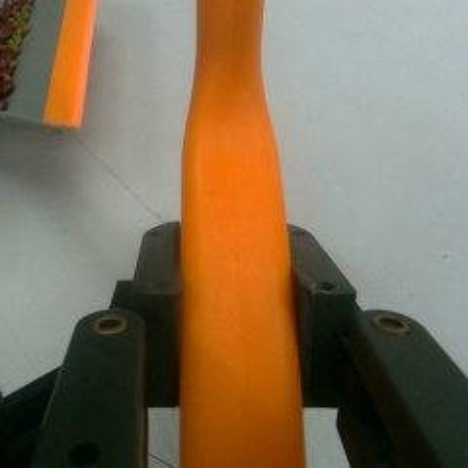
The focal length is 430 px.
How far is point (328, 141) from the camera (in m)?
0.251
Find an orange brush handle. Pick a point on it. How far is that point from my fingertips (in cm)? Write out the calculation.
Where the fingertips would meet: pixel (220, 258), depth ~ 11.2 cm
Orange brush handle: pixel (240, 396), depth ~ 7.4 cm
Forward = object depth - fingertip depth = 7.4 - 11.2 = -3.8 cm
Right of the fingertips ~ 0.1 cm
Down from the fingertips ~ 2.2 cm
Straight-line distance = sqrt(forward**2 + right**2 + down**2) = sqrt((-3.8)**2 + 0.1**2 + 2.2**2) = 4.4 cm
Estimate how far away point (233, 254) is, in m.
0.086
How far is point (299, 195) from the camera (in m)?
0.231
